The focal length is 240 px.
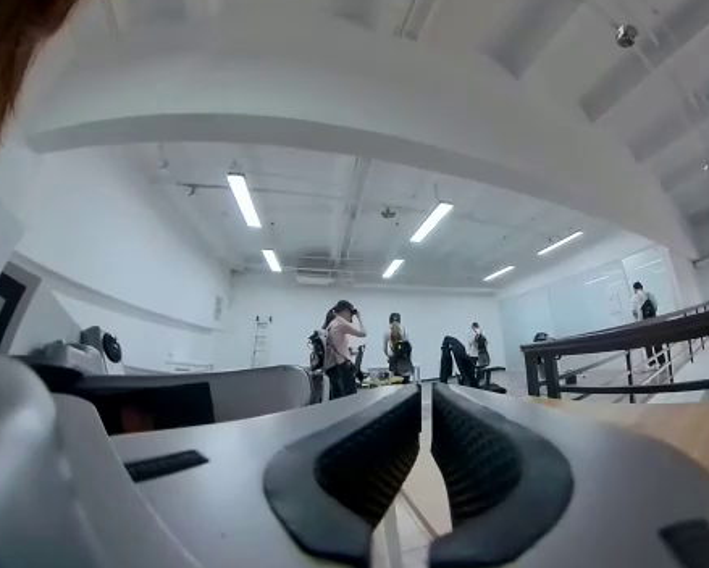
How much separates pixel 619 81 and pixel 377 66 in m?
3.042

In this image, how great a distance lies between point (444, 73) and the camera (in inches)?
54.81

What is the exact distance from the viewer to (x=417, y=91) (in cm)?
128.5

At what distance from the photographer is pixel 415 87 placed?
129.1 centimetres

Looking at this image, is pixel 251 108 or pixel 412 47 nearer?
pixel 251 108

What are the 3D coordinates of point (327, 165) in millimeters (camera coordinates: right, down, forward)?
(-407, -1515, 2986)

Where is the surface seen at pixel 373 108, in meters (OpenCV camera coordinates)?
(0.061, -0.987, 1.182)

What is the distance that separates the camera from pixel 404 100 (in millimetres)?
1242

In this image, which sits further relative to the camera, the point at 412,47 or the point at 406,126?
the point at 412,47

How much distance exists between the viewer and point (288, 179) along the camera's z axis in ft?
10.687

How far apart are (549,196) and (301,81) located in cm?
201.9

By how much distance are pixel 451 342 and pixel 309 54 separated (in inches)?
121.58

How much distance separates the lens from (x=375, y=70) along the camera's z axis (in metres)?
1.272

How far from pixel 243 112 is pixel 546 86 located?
10.087ft

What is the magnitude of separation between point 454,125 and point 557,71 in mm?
1975

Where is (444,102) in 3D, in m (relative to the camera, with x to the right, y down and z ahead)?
(0.551, -1.246, 1.306)

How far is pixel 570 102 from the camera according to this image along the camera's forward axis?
67.05 inches

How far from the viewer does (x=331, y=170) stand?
10.085 feet

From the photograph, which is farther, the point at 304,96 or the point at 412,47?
the point at 412,47

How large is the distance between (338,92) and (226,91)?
621mm

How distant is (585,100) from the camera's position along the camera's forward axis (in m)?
1.593
